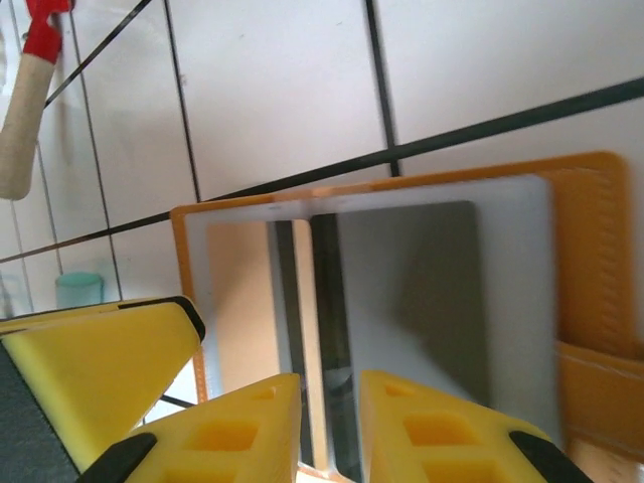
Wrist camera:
The 3D distance between the surface at (406, 105) and the credit cards at (418, 302) comes to 54 millimetres.
The estimated depth of the credit cards at (418, 302) from the camera is 100 millimetres.
Along the camera's viewing axis, the surface at (437, 47) is 102 millimetres out.
The picture puts the surface at (630, 196) at a depth of 80 millimetres.
